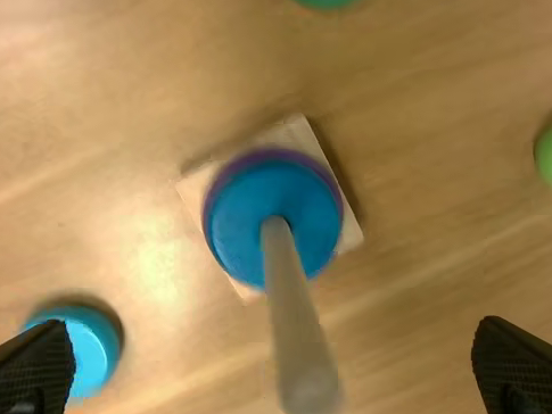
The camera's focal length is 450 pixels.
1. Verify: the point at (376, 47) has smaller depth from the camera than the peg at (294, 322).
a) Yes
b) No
b
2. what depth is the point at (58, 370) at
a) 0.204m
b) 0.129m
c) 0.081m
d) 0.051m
c
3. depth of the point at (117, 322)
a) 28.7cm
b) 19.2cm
a
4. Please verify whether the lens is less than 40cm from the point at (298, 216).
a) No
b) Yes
b
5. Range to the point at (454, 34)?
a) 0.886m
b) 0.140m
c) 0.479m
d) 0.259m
d
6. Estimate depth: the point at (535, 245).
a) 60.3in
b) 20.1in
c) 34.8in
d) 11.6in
d
